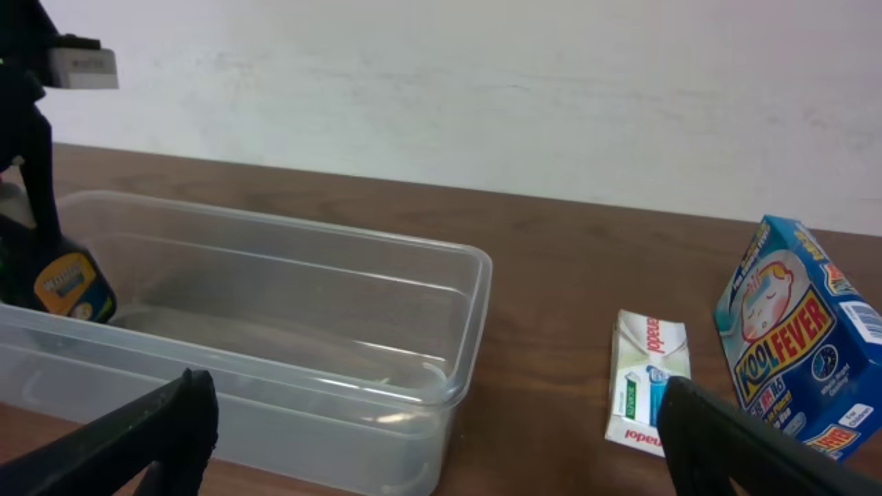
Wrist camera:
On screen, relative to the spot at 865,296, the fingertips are lower.
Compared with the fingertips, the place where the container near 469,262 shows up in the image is higher.
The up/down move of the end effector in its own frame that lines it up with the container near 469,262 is 5.9 cm down.
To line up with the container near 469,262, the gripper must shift right.
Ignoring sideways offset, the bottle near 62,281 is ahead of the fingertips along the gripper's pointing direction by 17.3 cm.
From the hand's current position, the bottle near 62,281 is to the left.
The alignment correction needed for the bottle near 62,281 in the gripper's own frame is 23.9 cm left and 6.6 cm down.
